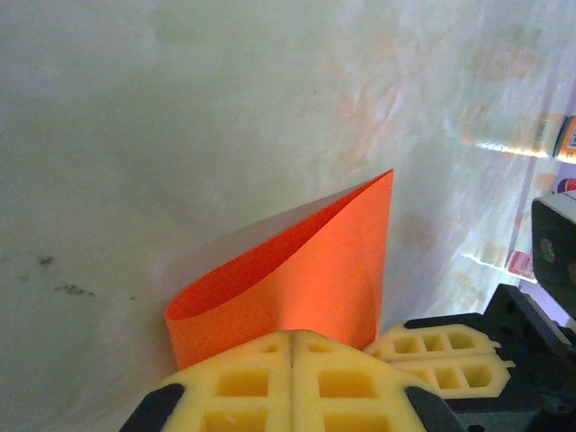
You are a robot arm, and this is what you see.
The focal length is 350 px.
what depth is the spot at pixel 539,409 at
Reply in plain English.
Estimated at 12.2 cm.
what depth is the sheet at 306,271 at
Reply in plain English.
Estimated at 10.8 cm.
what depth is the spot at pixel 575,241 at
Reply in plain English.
Estimated at 12.8 cm.
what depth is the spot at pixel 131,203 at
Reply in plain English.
Estimated at 6.4 cm.
